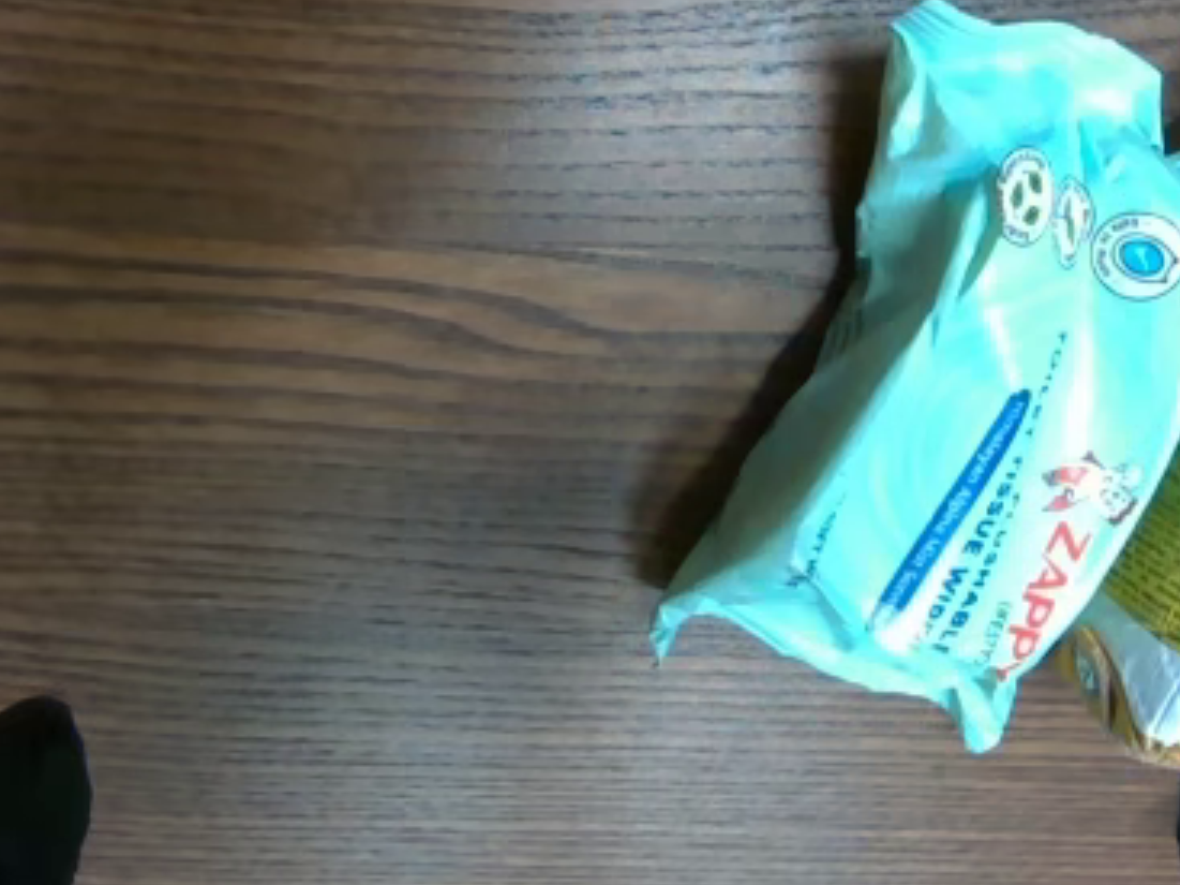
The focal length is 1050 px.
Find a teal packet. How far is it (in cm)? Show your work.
Location: (956, 465)
Edge pixels: (865, 682), (1122, 50)
Size in pixels = sqrt((1122 - 865)^2 + (682 - 50)^2) = 682 px
True size ≈ 11.5 cm
Distance from the camera = focal length * true size / size in pixels = 1050 * 11.5 / 682 = 17.7 cm
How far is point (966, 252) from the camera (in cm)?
15.9
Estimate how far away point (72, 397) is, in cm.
18.6
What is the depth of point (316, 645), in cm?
20.5
